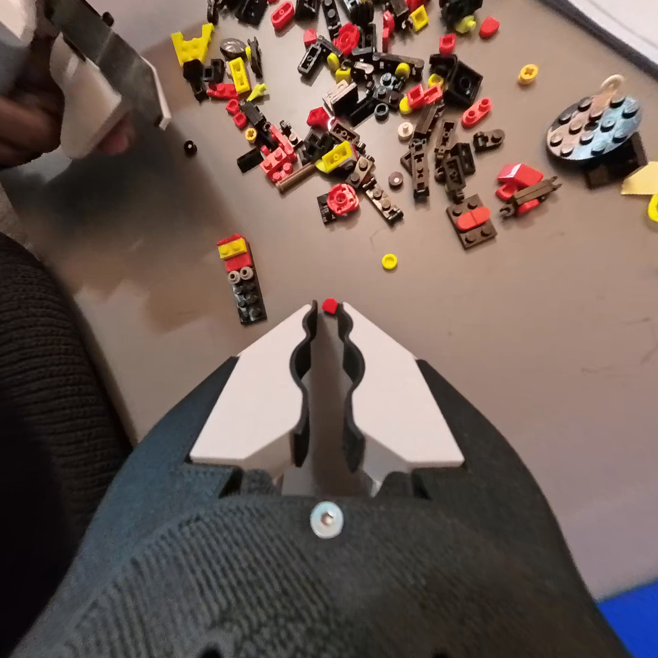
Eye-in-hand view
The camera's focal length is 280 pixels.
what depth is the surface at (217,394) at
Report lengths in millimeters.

80

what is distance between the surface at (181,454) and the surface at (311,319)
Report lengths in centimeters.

7.0

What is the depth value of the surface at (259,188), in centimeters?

17.2

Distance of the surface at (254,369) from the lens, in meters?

0.089

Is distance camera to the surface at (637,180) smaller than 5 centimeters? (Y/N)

N

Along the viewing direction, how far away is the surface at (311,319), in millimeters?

120

